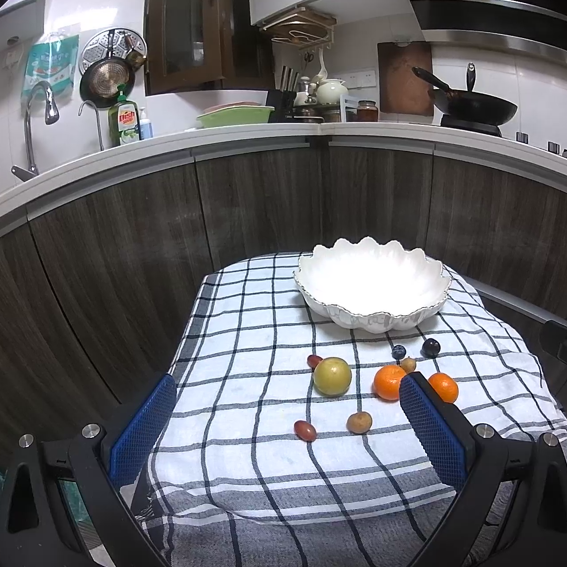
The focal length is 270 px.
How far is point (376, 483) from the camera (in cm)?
21.7
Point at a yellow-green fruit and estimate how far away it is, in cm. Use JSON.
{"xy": [331, 375], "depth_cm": 31.2}
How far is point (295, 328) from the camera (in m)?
0.448
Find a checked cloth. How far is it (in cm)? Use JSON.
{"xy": [237, 491], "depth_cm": 22.0}
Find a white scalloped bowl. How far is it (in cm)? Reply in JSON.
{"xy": [368, 285], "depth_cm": 53.3}
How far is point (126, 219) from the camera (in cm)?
48.7
